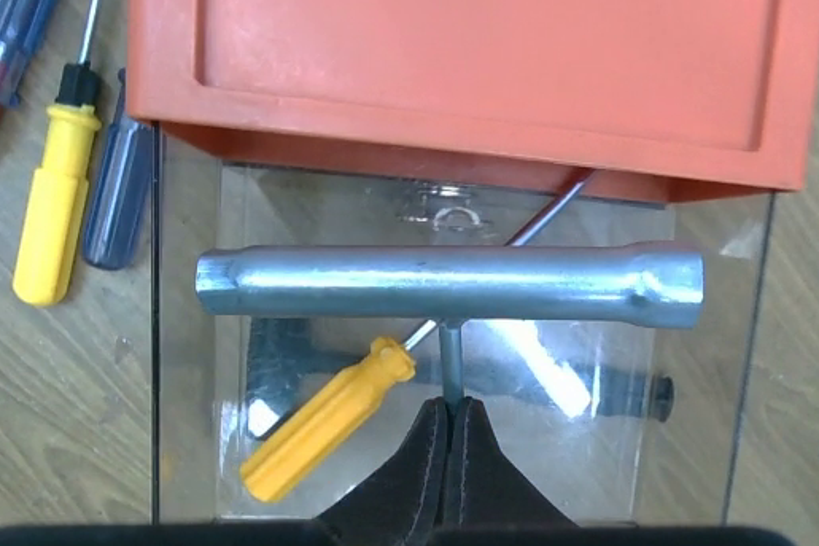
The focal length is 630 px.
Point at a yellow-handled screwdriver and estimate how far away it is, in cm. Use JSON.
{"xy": [326, 417], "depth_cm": 20.1}
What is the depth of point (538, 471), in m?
0.318
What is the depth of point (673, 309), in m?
0.122
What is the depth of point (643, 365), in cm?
31.8
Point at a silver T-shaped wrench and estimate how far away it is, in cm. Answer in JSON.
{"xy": [449, 284], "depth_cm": 12.2}
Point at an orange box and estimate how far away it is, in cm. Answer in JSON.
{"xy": [477, 42], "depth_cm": 14.4}
